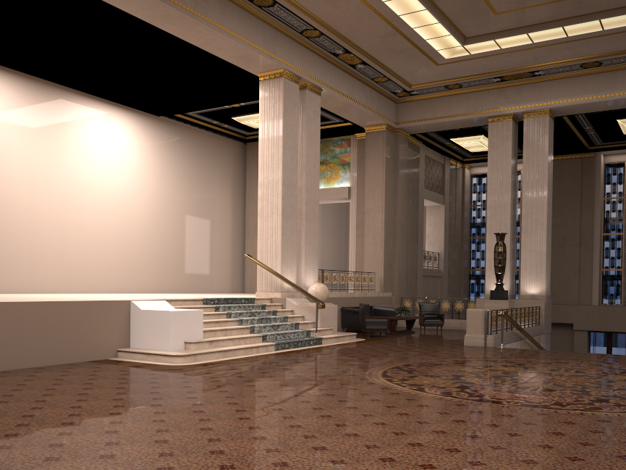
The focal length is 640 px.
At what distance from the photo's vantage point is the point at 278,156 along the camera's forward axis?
15413mm

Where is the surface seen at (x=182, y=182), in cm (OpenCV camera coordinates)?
(-418, -167, 2054)

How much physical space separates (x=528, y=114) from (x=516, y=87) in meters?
0.85

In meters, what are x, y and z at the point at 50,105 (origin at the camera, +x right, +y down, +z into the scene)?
(-6.67, -3.27, 16.51)

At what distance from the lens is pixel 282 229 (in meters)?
15.3

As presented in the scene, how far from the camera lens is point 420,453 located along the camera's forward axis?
15.3 feet

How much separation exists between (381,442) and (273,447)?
0.88m

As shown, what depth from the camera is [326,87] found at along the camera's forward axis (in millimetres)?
17048

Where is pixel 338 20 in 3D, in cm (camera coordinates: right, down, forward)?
(57, -485, 1510)

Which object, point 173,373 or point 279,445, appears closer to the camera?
point 279,445

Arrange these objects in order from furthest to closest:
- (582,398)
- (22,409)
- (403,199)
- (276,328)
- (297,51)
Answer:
(403,199) > (297,51) > (276,328) > (582,398) > (22,409)

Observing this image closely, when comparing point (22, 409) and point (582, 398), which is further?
point (582, 398)

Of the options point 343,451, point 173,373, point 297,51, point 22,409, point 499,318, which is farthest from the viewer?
point 297,51

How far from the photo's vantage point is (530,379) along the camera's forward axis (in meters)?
8.81

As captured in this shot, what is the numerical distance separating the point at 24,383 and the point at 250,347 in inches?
176

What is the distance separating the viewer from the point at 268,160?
15558 mm

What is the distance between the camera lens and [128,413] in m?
5.98

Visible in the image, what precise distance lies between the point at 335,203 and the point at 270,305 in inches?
589

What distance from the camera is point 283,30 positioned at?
604 inches

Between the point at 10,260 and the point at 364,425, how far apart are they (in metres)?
12.4

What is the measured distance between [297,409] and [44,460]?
2.65 m

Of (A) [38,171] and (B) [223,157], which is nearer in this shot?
(A) [38,171]

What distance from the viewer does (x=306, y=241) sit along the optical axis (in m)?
16.2
